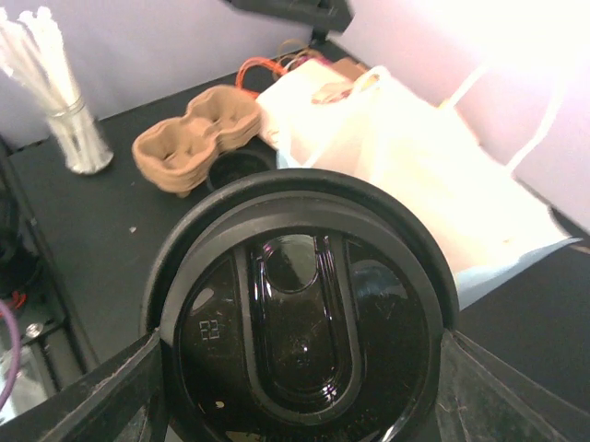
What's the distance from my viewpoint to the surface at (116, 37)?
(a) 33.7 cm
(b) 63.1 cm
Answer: (b) 63.1 cm
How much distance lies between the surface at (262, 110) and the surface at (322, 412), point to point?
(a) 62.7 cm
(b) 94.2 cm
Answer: (a) 62.7 cm
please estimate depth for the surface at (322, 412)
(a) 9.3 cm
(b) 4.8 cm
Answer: (a) 9.3 cm
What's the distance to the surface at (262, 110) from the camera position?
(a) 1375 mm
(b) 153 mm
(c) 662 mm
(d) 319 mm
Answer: (c) 662 mm
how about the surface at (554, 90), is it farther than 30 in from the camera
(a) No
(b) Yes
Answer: (a) No
